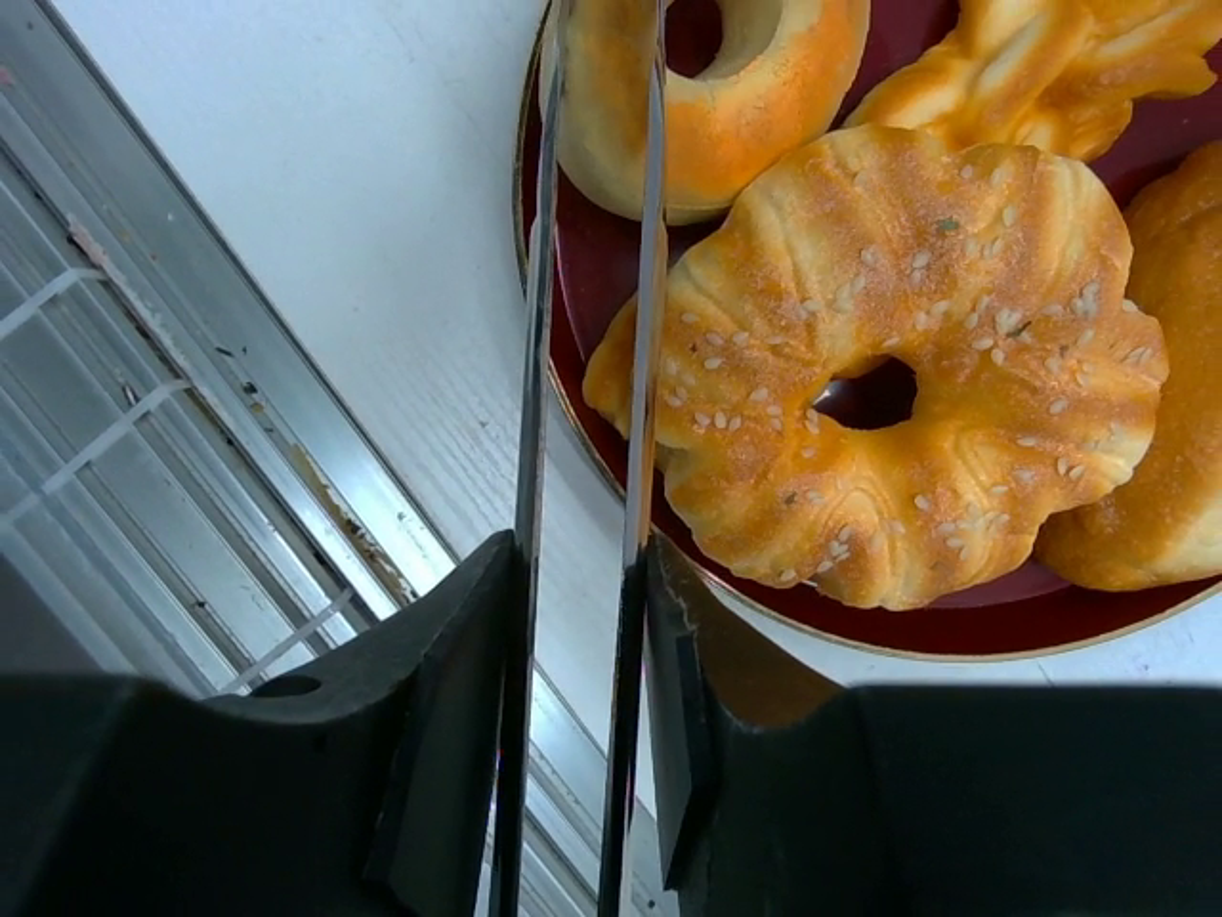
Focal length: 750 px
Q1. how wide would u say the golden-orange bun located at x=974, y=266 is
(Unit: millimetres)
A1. 134 mm.

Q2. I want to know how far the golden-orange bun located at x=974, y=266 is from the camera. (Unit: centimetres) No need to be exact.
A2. 19 cm.

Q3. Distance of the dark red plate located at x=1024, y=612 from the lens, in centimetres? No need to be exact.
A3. 27 cm.

